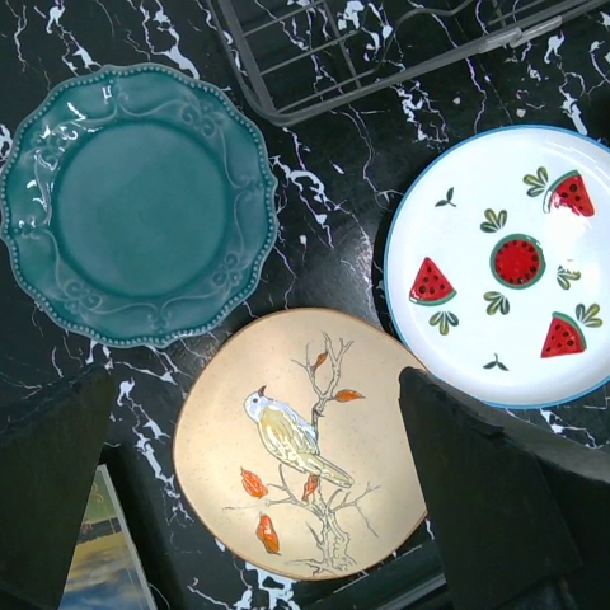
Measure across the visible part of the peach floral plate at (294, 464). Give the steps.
Physical size: about 20.2 cm
Edges: (295, 310), (302, 578)
Apparent size = sqrt((302 - 295)^2 + (578 - 310)^2) = 268 px
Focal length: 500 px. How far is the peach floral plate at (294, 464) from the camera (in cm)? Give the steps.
Distance = focal length * physical size / apparent size = 500 * 20.2 / 268 = 37.7 cm
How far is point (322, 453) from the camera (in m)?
0.381
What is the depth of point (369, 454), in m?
0.379
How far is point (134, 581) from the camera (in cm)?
36.4
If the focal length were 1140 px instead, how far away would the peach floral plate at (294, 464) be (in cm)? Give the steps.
Distance = focal length * physical size / apparent size = 1140 * 20.2 / 268 = 85.9 cm
